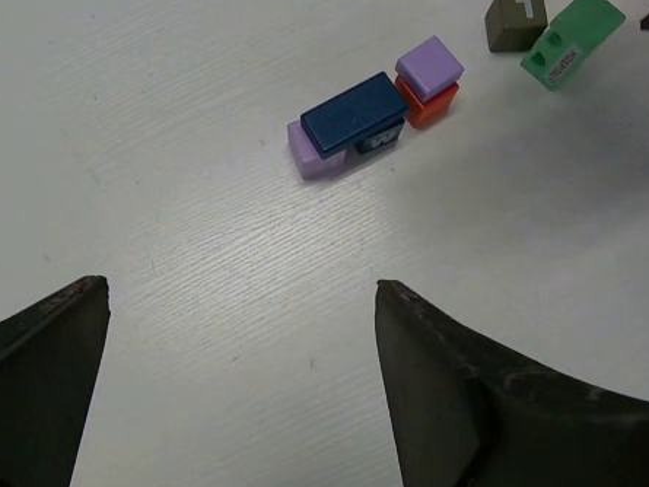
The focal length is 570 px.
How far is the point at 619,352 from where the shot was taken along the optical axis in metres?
0.37

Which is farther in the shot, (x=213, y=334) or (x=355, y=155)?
(x=355, y=155)

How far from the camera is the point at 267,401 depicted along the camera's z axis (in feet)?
1.18

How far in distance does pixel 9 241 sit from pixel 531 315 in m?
0.35

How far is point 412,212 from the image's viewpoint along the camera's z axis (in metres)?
0.39

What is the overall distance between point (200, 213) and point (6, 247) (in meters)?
0.14

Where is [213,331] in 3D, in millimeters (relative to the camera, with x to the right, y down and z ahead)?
(-72, 57, 365)

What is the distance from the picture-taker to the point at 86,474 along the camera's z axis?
0.34 meters

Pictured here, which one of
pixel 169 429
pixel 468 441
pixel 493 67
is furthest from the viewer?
pixel 493 67

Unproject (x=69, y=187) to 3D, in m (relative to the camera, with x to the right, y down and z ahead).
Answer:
(-0.178, -0.039, 0.381)

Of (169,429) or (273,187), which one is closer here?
(169,429)

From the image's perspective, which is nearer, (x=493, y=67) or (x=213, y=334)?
(x=213, y=334)

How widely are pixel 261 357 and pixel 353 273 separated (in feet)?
0.26

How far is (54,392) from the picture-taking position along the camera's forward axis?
10.8 cm

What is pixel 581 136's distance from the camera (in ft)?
1.31

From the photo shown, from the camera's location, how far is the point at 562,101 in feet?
1.33

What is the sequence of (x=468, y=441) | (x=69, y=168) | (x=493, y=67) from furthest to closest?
1. (x=493, y=67)
2. (x=69, y=168)
3. (x=468, y=441)

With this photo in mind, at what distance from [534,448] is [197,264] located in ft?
1.07

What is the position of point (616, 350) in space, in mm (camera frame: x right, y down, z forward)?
(177, 65, 373)

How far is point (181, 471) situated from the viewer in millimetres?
348

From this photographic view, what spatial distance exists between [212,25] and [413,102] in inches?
6.26

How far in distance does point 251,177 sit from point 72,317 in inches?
10.90

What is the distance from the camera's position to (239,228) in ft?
1.25
